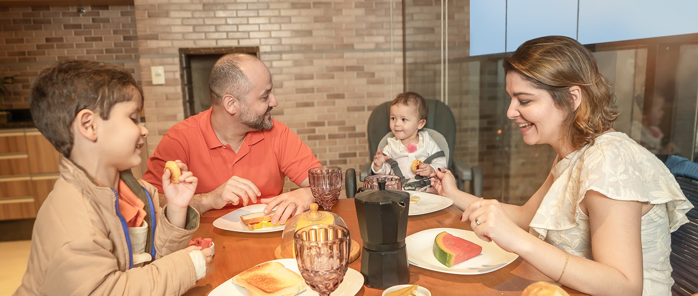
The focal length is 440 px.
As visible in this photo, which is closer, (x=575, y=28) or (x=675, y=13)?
(x=675, y=13)

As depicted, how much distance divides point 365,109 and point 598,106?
349cm

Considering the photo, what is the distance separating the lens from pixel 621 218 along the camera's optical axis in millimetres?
1127

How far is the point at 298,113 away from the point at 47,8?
296 cm

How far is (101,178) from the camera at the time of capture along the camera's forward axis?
1175mm

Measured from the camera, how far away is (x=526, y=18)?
9.25ft

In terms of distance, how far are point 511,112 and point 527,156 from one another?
7.05 feet

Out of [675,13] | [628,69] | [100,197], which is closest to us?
[100,197]

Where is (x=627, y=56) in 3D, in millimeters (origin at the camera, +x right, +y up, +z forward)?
(1378, 453, 2201)

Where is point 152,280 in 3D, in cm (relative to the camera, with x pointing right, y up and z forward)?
(-45, -31, 102)

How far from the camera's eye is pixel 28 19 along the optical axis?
4.82 metres

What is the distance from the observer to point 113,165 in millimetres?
1183

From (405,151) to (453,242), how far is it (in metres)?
2.02

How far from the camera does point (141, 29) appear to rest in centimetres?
431

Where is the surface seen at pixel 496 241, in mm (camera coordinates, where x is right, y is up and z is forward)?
(375, -238, 1129)

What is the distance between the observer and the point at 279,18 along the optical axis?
4438 mm

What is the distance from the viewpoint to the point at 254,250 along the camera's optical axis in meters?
1.39

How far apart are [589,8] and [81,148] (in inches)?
92.1

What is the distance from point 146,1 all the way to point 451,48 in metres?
2.92

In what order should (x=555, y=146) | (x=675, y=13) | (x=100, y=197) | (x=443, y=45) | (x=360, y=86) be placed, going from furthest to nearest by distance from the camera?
(x=360, y=86) → (x=443, y=45) → (x=675, y=13) → (x=555, y=146) → (x=100, y=197)

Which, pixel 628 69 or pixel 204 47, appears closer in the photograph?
pixel 628 69

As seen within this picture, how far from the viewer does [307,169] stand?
2.32m

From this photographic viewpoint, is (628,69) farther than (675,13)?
Yes
